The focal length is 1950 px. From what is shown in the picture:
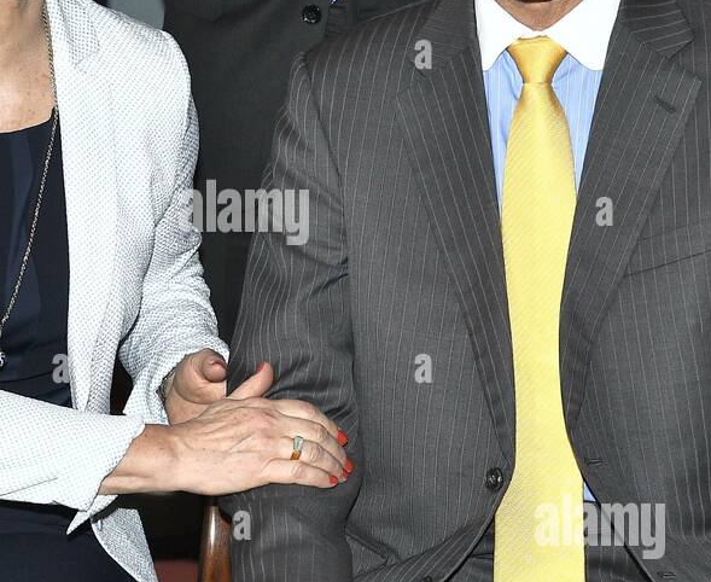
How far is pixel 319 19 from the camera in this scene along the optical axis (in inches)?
134

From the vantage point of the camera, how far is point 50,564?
266 cm

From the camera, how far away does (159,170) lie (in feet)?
9.43

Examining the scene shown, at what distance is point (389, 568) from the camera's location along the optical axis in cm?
265

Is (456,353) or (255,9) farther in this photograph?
(255,9)

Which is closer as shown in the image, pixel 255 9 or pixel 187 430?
pixel 187 430

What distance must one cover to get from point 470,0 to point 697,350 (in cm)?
59

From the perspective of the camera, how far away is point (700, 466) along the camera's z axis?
2.58m

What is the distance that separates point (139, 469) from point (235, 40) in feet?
3.69

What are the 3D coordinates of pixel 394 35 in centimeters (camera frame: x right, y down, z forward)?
(5, -36, 274)

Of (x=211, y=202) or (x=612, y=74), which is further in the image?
(x=211, y=202)

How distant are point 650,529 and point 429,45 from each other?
2.36ft

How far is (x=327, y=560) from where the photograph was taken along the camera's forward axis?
8.33 ft

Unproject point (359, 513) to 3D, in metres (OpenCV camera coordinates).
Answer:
(0.00, 0.31, 2.69)

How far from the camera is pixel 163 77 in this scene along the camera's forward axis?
291 centimetres

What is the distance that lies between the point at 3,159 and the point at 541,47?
782 mm

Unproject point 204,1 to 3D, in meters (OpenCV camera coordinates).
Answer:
(-0.27, -0.51, 3.44)

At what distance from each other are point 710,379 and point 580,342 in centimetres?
17

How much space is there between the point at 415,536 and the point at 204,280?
92cm

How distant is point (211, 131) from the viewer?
3.47 m

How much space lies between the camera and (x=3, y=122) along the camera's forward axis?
2.81m
